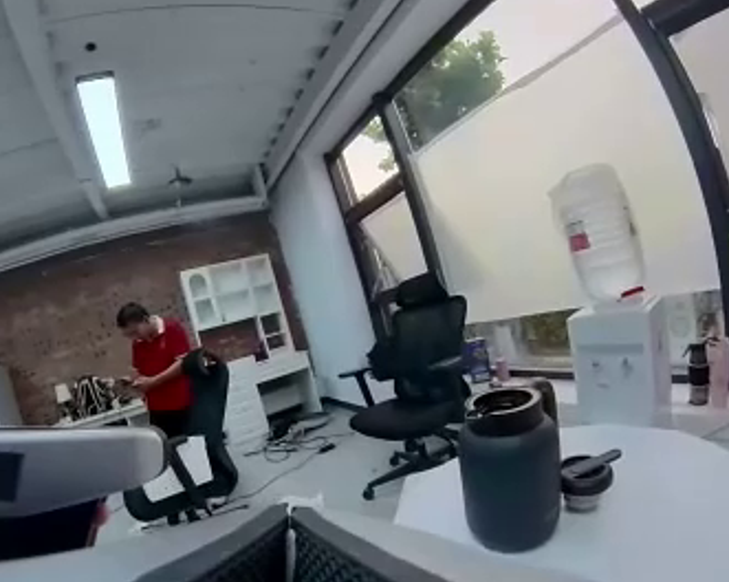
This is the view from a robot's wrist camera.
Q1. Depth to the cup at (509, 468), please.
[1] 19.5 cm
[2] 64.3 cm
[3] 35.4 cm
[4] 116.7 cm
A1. 3

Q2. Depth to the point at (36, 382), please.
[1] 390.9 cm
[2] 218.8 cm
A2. 2

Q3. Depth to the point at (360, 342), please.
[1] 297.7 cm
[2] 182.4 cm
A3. 1

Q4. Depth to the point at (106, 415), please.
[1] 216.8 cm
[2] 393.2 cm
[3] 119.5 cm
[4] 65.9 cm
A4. 1

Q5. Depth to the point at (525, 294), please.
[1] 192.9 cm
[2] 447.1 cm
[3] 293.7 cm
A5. 1

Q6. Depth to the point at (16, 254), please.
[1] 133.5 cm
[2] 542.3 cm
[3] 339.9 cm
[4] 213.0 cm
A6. 4

